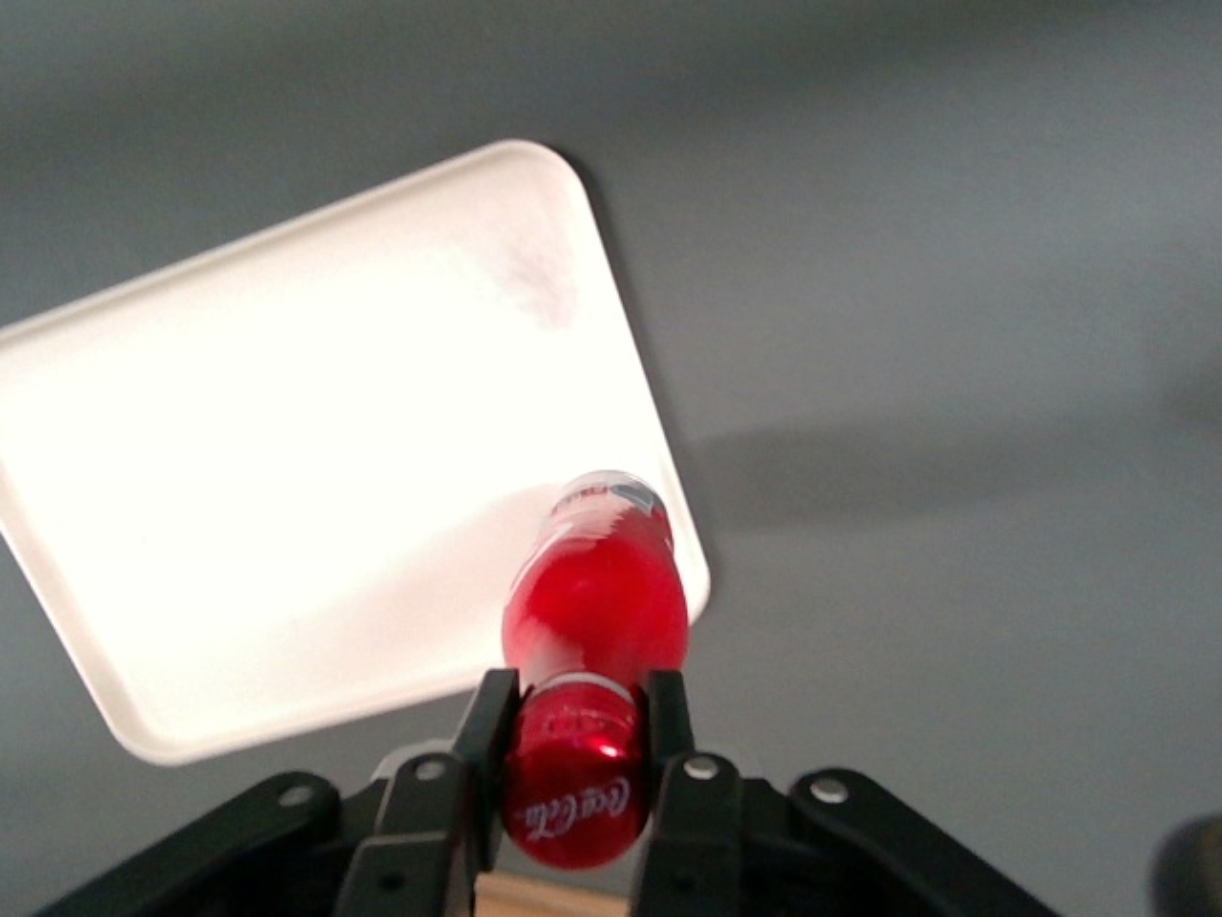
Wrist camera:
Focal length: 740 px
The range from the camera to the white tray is 39.3 cm.
